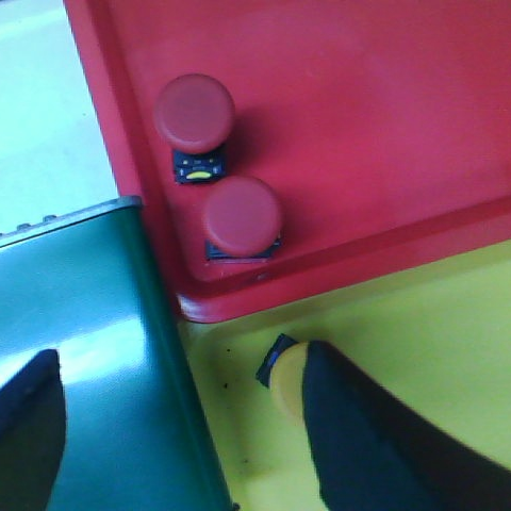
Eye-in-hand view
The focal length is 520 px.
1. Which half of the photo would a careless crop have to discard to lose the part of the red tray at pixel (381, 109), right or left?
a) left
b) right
b
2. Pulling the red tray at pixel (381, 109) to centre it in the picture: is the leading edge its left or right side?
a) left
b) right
a
